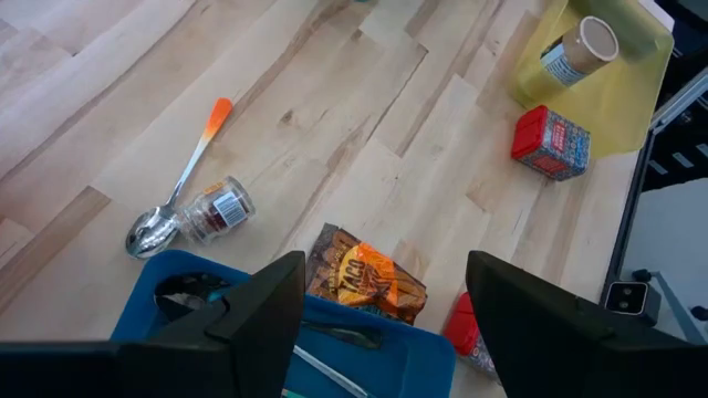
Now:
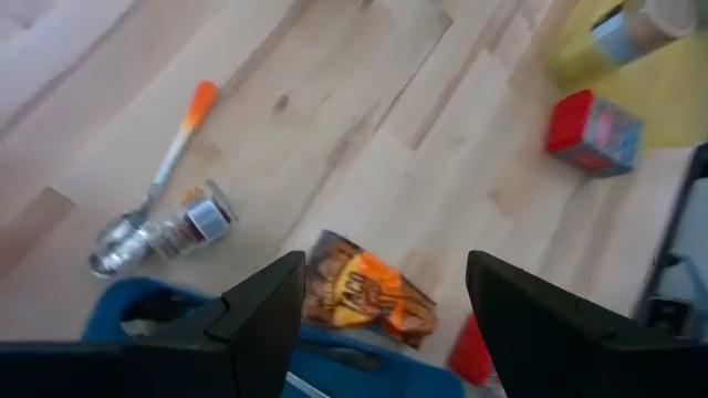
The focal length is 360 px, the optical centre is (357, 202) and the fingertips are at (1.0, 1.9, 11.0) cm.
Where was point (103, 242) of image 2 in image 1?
[137, 231]
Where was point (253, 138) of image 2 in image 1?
[264, 146]
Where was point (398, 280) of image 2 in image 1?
[392, 266]
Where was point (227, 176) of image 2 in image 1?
[242, 176]
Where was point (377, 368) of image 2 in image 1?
[378, 346]
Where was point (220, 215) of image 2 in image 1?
[240, 205]
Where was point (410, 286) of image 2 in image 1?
[403, 272]
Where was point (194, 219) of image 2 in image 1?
[218, 208]
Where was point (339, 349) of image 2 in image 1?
[342, 331]
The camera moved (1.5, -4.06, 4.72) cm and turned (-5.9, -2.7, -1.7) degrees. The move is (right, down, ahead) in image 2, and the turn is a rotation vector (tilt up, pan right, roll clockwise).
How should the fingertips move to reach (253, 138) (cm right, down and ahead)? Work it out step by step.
Same point in image 1: (264, 146)
Lens distortion: small
With the camera's turn undone = (264, 146) rotated by (5.9, 2.7, 1.7) degrees = (282, 106)
Disparity in y = 106 − 138 = -32 px
Pixels from centre = 106 − 202 = -96 px
Depth = (focal length × move down − pixels from centre × move ahead) ÷ disparity = (360 × (-4.06) − (-96) × 4.72) ÷ (-32) = (-1461.6 − (-453.12)) ÷ (-32) = -1008.48 ÷ (-32) = 31.5 cm
Right of the camera = (x − centre x) × depth ÷ focal length = (253 − 357) × 31.5 ÷ 360 = -9.1 cm
Down from the camera = (y − centre y) × depth ÷ focal length = (138 − 202) × 31.5 ÷ 360 = -5.6 cm
From the fingertips = (right, down, depth) − fingertips = (-9.1, -5.6, 31.5) − (1.0, 1.9, 11.0) = (-10.1, -7.5, 20.5) cm
Between the fingers? no
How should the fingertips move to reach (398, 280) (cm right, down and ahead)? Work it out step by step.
Same point in image 1: (392, 266)
Lens distortion: small
With the camera's turn undone = (392, 266) rotated by (5.9, 2.7, 1.7) degrees = (407, 230)
Disparity in y = 230 − 280 = -50 px
Pixels from centre = 230 − 202 = 28 px
Depth = (focal length × move down − pixels from centre × move ahead) ÷ disparity = (360 × (-4.06) − 28 × 4.72) ÷ (-50) = (-1461.6 − 132.16) ÷ (-50) = -1593.76 ÷ (-50) = 31.9 cm
Right of the camera = (x − centre x) × depth ÷ focal length = (398 − 357) × 31.9 ÷ 360 = 3.6 cm
Down from the camera = (y − centre y) × depth ÷ focal length = (280 − 202) × 31.9 ÷ 360 = 6.9 cm
From the fingertips = (right, down, depth) − fingertips = (3.6, 6.9, 31.9) − (1.0, 1.9, 11.0) = (2.6, 5.0, 20.9) cm
Between the fingers? no
